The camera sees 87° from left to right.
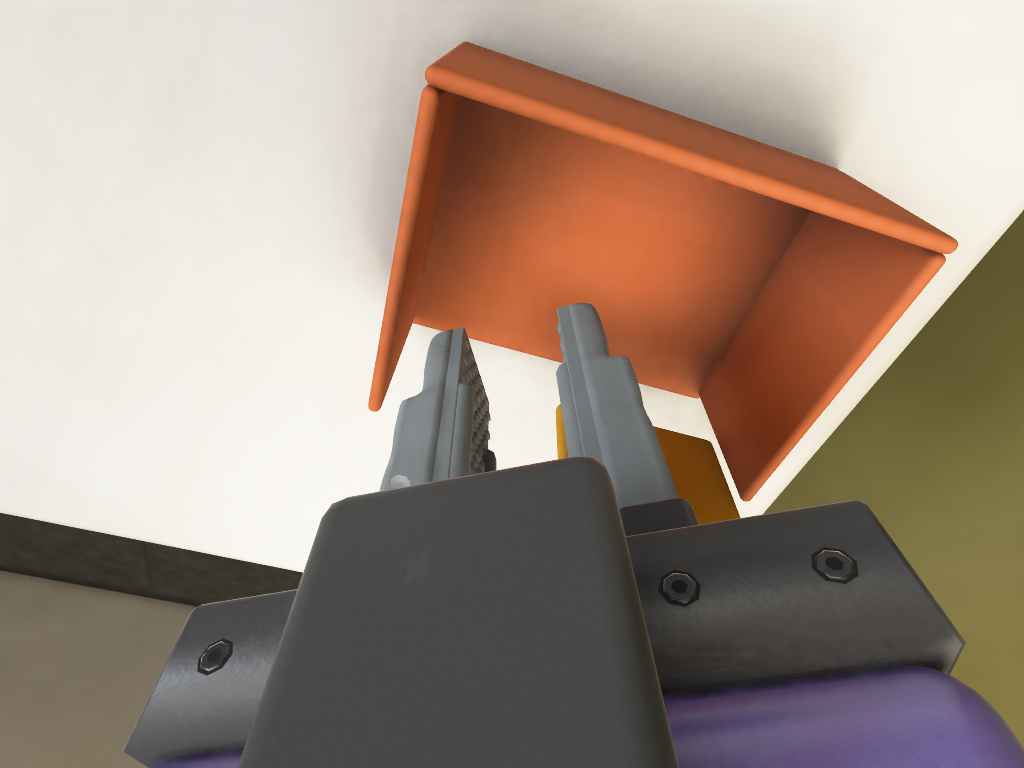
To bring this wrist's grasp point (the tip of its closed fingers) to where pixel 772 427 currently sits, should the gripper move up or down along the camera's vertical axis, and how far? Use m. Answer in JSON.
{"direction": "down", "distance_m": 0.022}

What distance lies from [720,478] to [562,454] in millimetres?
60

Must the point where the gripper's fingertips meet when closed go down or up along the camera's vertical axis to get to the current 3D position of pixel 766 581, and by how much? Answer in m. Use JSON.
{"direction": "down", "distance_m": 0.031}

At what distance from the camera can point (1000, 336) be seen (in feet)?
2.51

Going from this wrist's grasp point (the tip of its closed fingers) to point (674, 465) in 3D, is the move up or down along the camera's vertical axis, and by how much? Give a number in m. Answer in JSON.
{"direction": "down", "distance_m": 0.036}

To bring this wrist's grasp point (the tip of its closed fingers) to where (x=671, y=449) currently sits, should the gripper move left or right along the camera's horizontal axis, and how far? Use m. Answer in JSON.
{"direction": "right", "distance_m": 0.056}

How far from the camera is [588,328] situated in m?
0.14

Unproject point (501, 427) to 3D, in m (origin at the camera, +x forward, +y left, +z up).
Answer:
(0.254, 0.005, -0.020)

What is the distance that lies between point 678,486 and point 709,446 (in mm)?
32

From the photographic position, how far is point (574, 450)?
0.10 meters

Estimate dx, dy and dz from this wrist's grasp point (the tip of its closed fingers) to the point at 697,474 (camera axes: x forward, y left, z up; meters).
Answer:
(0.033, -0.063, -0.040)

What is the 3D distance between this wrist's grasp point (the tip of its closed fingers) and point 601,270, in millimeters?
63

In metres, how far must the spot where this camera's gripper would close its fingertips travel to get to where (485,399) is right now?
0.02

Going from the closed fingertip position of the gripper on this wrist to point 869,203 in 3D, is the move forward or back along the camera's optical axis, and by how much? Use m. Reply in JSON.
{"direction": "back", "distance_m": 0.023}

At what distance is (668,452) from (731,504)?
0.089 feet

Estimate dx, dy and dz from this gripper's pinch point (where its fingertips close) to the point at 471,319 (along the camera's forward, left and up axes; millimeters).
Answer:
(58, 19, 18)

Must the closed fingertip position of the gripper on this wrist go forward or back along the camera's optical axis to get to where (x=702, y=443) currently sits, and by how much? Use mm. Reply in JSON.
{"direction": "forward", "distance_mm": 49}

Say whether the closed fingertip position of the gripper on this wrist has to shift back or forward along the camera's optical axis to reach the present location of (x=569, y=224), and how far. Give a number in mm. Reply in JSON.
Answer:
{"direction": "forward", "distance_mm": 34}

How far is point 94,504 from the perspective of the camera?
0.973 feet

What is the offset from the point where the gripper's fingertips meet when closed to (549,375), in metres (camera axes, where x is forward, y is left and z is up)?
(0.077, -0.014, -0.004)
